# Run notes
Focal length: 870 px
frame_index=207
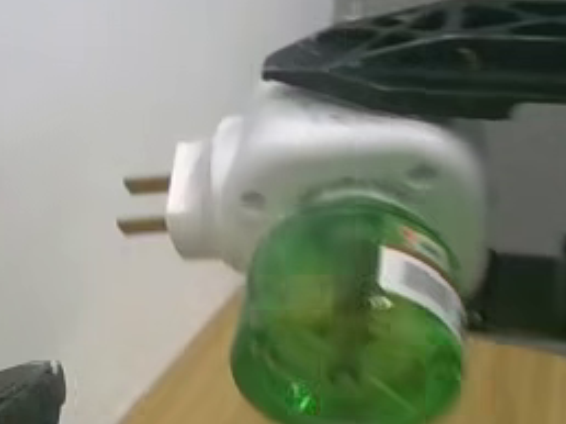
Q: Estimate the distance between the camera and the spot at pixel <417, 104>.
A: 6.3 in
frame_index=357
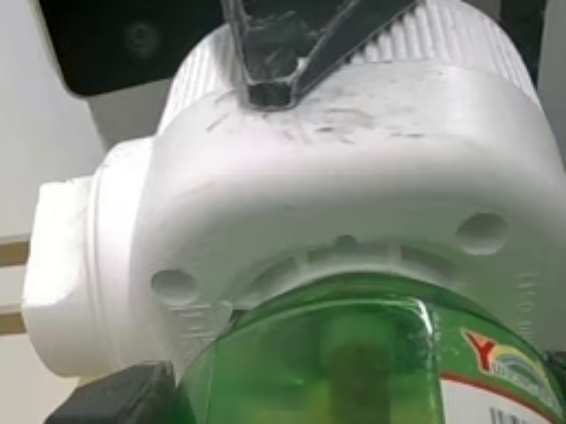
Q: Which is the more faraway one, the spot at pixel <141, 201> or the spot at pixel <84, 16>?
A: the spot at pixel <84, 16>
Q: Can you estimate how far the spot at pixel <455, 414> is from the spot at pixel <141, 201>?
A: 1.8 in
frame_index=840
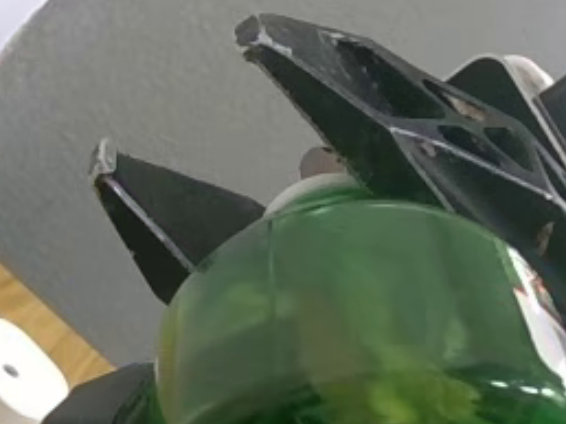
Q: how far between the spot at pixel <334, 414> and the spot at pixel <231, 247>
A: 1.0 in
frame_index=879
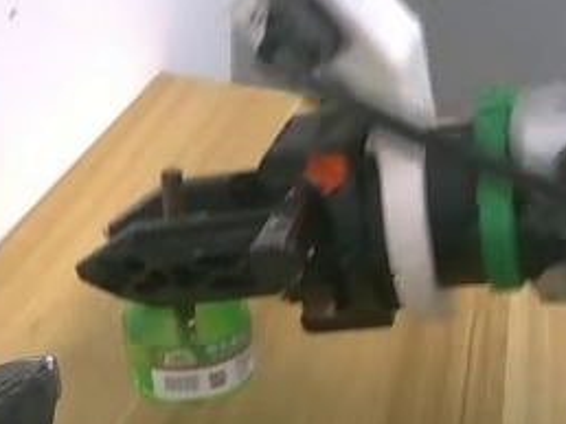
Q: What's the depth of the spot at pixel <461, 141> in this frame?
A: 9.0 in
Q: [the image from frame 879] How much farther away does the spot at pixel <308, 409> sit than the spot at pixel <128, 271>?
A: 2.6 in
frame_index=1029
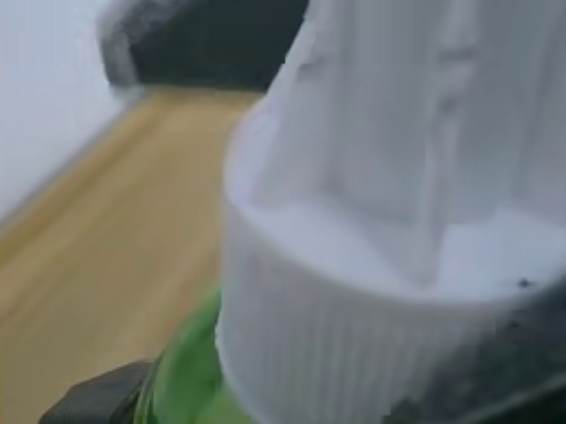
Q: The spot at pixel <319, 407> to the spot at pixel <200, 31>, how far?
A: 1.4 in
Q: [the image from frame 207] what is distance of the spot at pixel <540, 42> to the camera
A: 6.2 in
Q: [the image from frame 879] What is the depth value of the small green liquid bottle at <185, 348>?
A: 10.6 in
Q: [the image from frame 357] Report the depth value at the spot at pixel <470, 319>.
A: 3.4 in
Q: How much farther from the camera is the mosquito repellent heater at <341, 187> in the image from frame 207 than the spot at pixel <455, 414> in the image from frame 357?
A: 3.3 in
